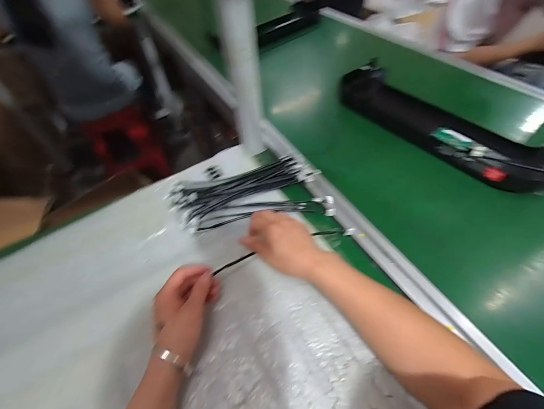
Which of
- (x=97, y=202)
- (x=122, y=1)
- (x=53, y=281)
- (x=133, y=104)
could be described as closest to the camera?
(x=53, y=281)

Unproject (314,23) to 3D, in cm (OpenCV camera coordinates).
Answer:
(19.3, -82.1, 118.6)

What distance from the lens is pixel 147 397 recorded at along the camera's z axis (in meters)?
0.27

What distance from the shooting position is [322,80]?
1329 millimetres

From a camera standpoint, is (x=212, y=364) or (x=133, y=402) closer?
(x=133, y=402)

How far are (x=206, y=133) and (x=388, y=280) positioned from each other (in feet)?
4.31

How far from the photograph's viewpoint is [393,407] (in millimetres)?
295

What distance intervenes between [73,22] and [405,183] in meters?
1.37

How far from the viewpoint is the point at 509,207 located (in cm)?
48.5

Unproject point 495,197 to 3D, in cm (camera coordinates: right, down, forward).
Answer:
(41.5, -1.3, 49.2)

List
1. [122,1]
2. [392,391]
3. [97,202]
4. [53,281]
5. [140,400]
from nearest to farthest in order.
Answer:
[140,400], [392,391], [53,281], [97,202], [122,1]

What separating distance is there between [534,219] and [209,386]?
1.956 ft

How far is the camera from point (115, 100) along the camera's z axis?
1401 millimetres

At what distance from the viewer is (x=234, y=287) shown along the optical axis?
390 millimetres

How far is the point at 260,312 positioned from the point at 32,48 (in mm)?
1325

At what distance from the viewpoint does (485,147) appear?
0.54 meters

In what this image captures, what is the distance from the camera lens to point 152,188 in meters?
0.50

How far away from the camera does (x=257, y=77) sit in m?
0.47

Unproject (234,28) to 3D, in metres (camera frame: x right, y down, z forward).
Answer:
(-0.058, -0.268, 0.398)

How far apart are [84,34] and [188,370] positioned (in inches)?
54.37

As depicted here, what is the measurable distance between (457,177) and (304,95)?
1025 millimetres

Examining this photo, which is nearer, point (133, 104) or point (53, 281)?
point (53, 281)

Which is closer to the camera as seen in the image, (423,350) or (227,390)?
(423,350)
